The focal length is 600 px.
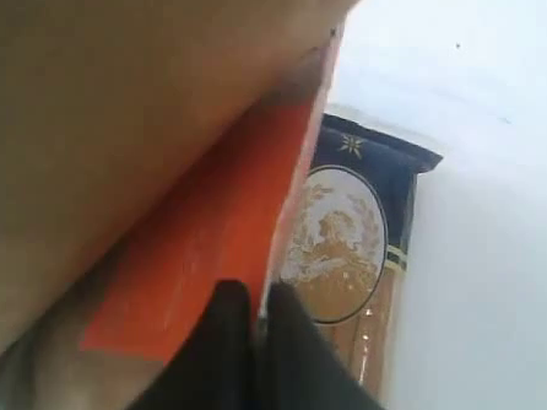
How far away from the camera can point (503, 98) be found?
352 millimetres

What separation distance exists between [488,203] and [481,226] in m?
0.015

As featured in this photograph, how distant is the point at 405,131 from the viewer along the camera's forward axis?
0.328 meters

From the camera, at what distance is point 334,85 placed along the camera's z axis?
1.074ft

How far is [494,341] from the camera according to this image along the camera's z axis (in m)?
0.297

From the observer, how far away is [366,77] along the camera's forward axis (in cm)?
33.4

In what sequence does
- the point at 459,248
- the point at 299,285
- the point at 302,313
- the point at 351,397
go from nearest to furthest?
1. the point at 351,397
2. the point at 302,313
3. the point at 299,285
4. the point at 459,248

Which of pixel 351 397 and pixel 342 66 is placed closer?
pixel 351 397

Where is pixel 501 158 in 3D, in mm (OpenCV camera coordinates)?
(125, -26, 336)

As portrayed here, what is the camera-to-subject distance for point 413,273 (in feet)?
0.980

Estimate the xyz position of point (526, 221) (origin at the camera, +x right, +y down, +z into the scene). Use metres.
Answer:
(0.134, 0.009, 0.326)

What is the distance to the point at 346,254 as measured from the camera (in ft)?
0.869

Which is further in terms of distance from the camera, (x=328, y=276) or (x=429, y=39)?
(x=429, y=39)

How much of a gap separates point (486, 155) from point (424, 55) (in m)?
0.067

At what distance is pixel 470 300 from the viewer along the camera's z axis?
0.989 ft

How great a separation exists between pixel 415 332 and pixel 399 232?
0.160 feet

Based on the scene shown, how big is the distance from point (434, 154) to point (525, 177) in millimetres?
69

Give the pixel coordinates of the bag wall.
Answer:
(52, 92)
